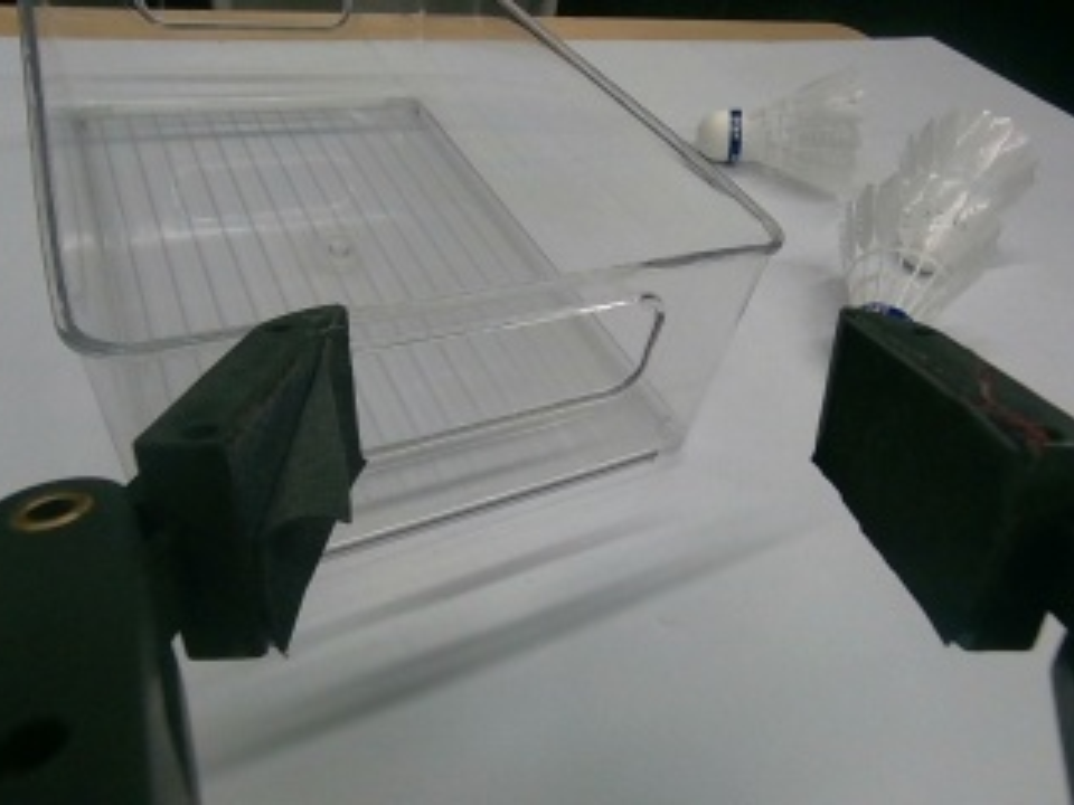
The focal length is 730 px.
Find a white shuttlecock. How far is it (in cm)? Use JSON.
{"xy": [793, 135], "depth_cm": 36.3}
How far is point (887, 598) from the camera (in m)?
0.206
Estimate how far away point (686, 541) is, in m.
0.207
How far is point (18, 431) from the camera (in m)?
0.192
